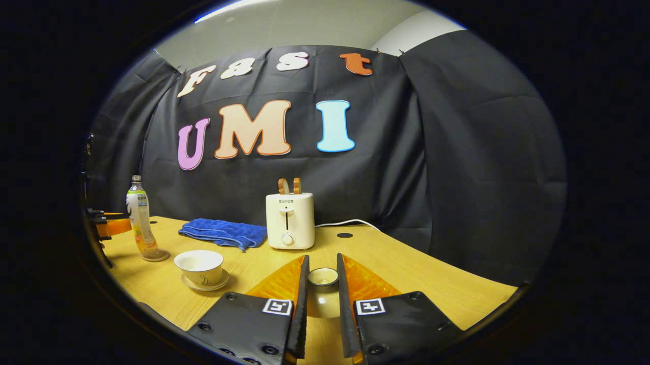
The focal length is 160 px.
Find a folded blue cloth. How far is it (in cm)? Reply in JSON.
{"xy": [223, 232], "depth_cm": 44.5}
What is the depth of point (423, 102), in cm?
71.8
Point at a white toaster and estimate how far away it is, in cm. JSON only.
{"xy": [290, 221], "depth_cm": 42.2}
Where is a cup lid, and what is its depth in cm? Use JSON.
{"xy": [322, 277], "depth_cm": 11.1}
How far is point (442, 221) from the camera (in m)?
0.65
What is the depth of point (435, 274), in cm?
22.2
